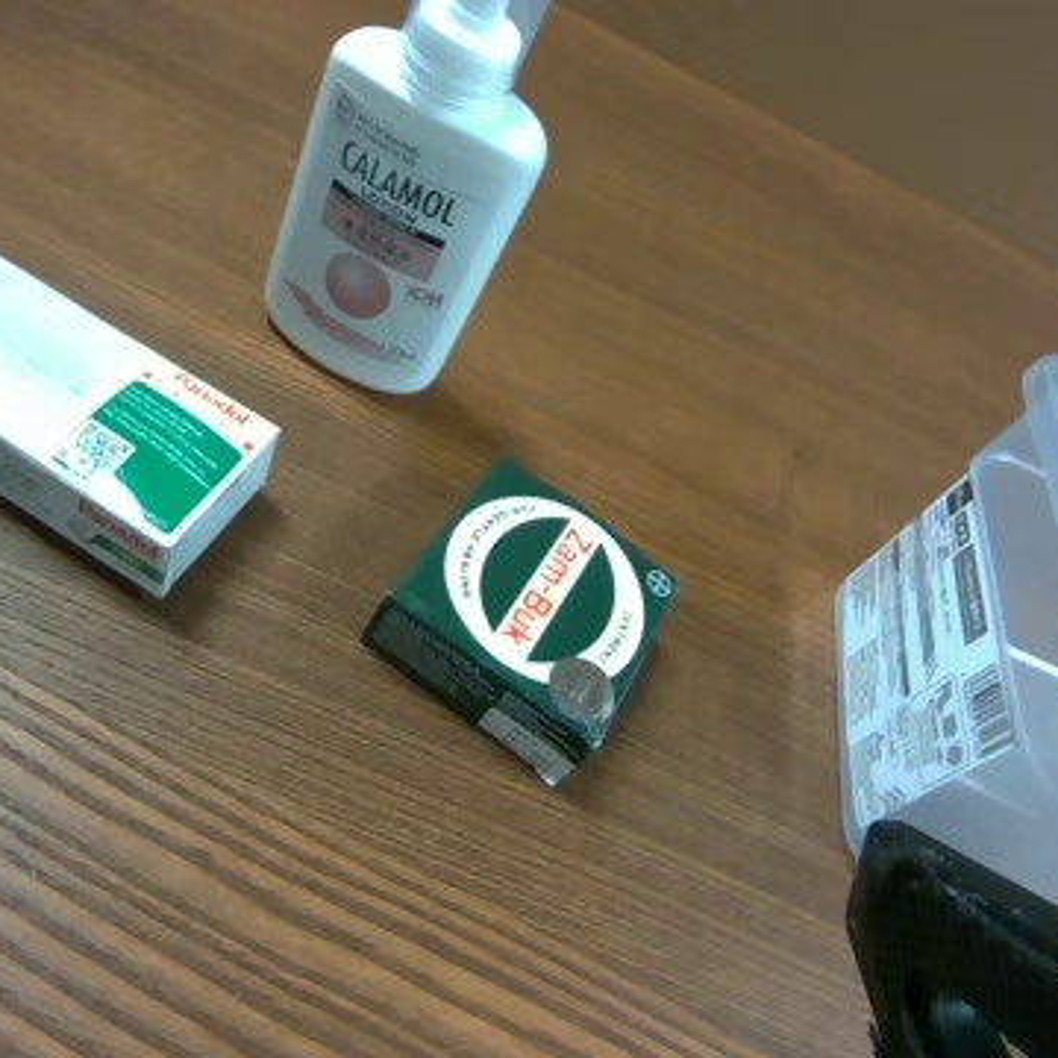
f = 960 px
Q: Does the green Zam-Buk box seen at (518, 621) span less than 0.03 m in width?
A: No
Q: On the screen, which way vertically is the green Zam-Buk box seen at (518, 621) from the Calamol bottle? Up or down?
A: Down
